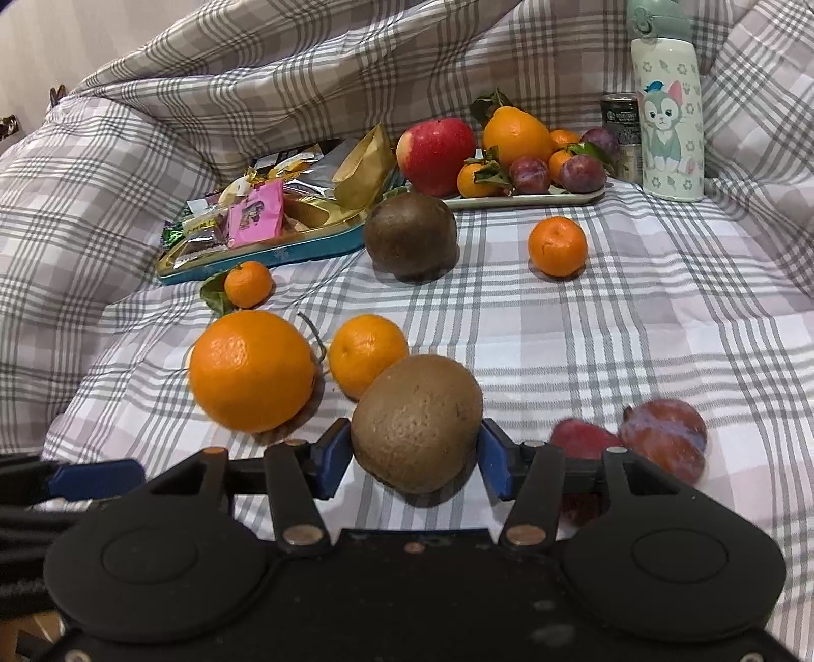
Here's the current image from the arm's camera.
If this photo were flipped vertically, top to bottom, would the brown kiwi-like fruit near (416, 421) be on the left or right side of the mandarin near (253, 368)?

right

To touch the mandarin near (253, 368), would the camera have to travel farther than the brown kiwi-like fruit near (416, 421) is from it?

yes

Does a tool sliding straight from the brown kiwi-like fruit near (416, 421) to the mandarin near (253, 368) move toward the image's right edge?

no

Moving at the same steady speed straight from the camera, which could the gripper reach first, the brown kiwi-like fruit near (416, 421) or the mandarin near (253, 368)?

the brown kiwi-like fruit

